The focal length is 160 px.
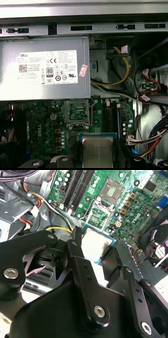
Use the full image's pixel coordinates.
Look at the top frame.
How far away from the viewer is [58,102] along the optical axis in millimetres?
348

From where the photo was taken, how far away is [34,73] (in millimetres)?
208

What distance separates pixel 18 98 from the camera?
8.16 inches

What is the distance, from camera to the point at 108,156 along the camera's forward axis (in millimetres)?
151

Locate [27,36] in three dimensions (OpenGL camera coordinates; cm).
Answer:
(-7.0, 5.9, -20.2)

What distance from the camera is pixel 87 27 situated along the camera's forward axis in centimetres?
20.0

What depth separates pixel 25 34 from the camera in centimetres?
20.1

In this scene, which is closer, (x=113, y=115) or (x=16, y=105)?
(x=16, y=105)

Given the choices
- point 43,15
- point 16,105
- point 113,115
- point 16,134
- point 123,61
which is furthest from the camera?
point 123,61

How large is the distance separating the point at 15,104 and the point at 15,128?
5.7cm

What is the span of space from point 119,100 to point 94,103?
0.179ft

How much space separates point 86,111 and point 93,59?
0.118m

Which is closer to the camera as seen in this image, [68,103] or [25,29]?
[25,29]

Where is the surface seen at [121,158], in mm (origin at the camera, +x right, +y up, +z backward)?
(30, -60, -129)

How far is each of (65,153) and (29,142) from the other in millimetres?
80

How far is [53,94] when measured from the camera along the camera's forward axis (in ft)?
0.678

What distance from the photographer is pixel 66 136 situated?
34.2 centimetres

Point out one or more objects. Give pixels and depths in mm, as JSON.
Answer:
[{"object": "green motherboard", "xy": [46, 132], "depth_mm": 338}, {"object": "cpu", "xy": [97, 153], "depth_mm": 152}]
